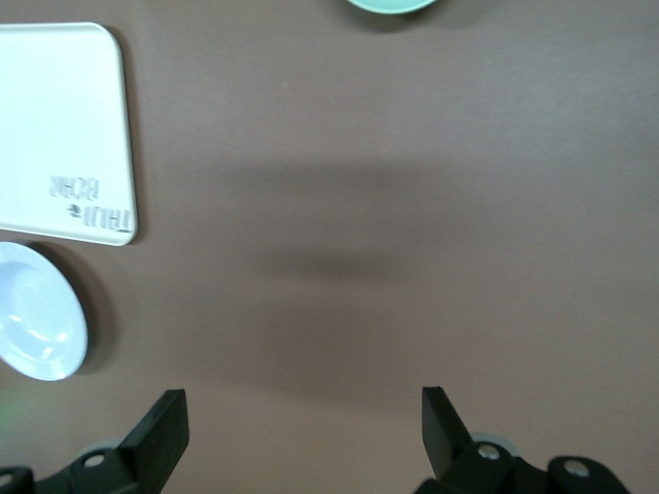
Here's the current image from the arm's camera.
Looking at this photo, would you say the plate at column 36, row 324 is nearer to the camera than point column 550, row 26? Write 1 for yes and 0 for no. 0
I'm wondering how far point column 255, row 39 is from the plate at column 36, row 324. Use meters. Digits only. 0.551
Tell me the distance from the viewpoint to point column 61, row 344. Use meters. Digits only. 0.603
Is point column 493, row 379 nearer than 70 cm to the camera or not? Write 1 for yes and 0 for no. 1
